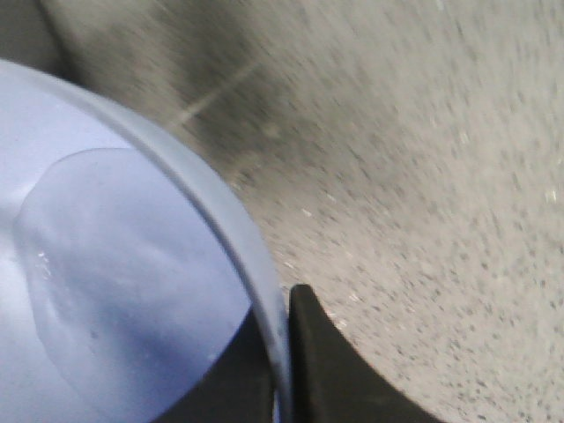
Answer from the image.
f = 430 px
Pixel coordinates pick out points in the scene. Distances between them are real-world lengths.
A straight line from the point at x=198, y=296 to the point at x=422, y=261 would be 11 centimeters long.
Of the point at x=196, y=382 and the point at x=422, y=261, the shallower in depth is the point at x=196, y=382.
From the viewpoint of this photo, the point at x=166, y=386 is 15 centimeters away.
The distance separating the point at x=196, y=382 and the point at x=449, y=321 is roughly 12 centimeters.
